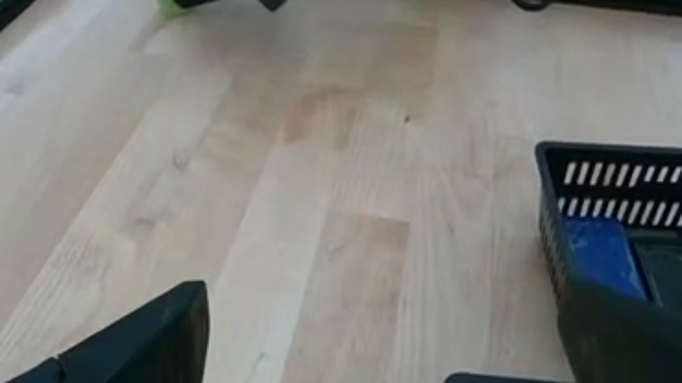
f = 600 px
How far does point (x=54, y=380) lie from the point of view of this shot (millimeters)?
The camera is 68 millimeters from point (x=54, y=380).
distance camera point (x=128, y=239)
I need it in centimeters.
Depth: 32.8 centimeters.
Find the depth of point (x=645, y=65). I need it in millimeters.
The depth is 461 millimeters.
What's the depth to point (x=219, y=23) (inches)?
It's roughly 19.2 inches from the lens.
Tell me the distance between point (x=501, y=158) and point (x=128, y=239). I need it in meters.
Just about 0.231 meters.
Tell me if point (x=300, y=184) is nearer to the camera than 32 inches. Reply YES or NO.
YES.
